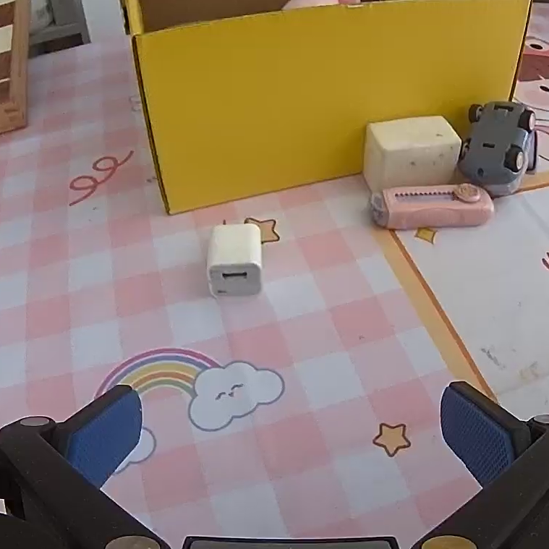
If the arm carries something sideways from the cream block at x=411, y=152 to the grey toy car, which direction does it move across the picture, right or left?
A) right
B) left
A)
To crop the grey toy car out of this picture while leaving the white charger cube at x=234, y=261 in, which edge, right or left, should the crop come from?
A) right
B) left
A)
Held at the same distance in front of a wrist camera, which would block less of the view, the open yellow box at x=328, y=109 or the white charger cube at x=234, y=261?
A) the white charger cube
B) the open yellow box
A)
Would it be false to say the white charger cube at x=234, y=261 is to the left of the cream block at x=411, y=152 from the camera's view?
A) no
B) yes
A)
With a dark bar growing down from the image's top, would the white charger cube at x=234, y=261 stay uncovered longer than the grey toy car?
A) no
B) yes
B)
